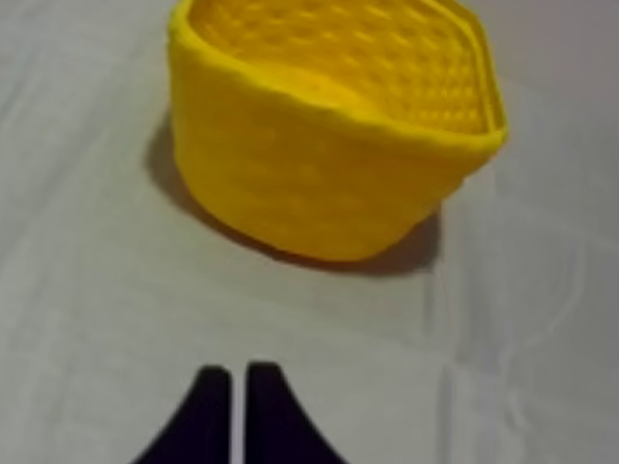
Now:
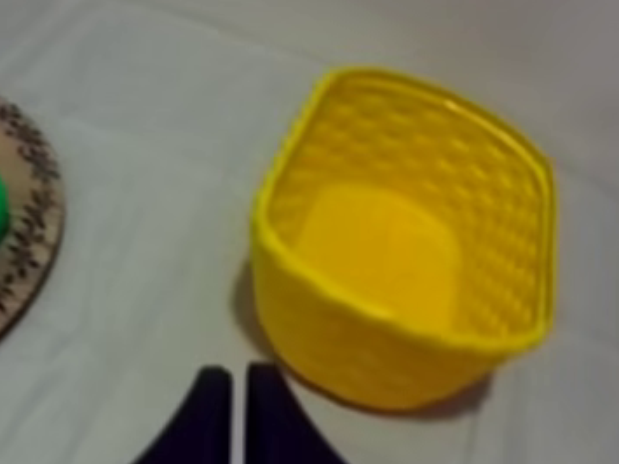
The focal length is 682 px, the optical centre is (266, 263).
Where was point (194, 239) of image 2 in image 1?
[102, 108]
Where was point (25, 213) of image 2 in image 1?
out of view
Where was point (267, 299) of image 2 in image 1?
[188, 125]
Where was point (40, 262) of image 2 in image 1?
out of view
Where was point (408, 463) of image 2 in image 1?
[362, 318]
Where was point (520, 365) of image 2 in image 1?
[468, 229]
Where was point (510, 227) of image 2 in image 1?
[439, 85]
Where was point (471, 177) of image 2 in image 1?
[393, 45]
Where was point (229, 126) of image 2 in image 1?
[135, 18]
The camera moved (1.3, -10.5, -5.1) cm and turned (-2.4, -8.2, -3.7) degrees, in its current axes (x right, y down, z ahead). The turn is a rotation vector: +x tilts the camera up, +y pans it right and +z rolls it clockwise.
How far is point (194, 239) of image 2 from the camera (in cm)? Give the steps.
Match in image 1: (102, 108)
Lens distortion: too large to triangulate
Depth ≈ 47.7 cm
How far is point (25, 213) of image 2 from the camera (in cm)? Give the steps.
Match in image 1: out of view, so can't triangulate
Depth ≈ 44.8 cm
